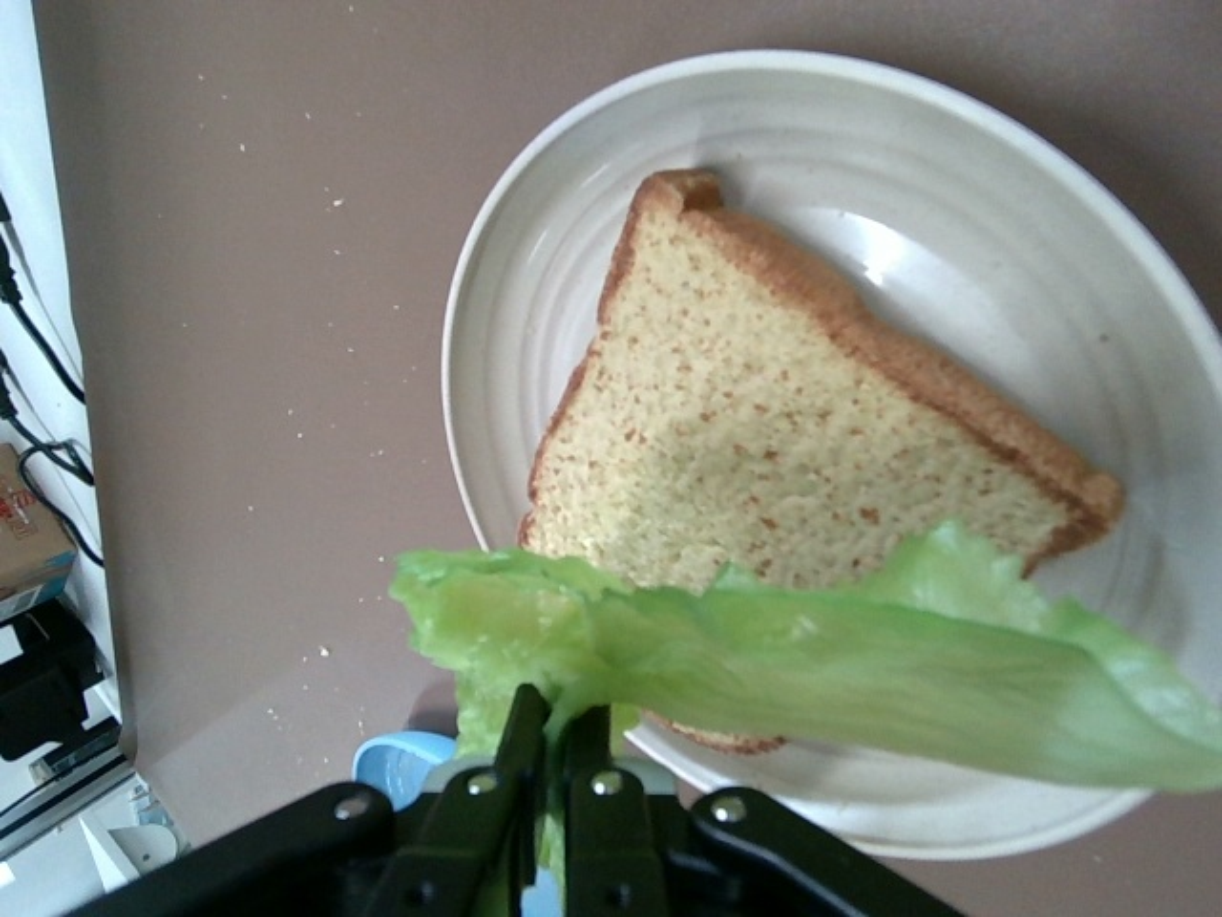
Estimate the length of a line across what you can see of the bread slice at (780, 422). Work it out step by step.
Physical size ≈ 11.7 cm
Endpoints: (588, 348), (1092, 542)
Size in the image = √((1092 − 588)² + (542 − 348)²) = 540 px
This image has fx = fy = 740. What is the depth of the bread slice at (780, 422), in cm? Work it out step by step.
Distance from the camera = focal length × physical size ÷ size in the image = 740 × 11.7 ÷ 540 = 16.0 cm
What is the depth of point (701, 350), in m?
0.17
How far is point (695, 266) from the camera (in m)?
0.16
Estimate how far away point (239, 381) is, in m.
0.37
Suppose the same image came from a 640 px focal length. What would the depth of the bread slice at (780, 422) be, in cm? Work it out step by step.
Distance from the camera = focal length × physical size ÷ size in the image = 640 × 11.7 ÷ 540 = 13.9 cm
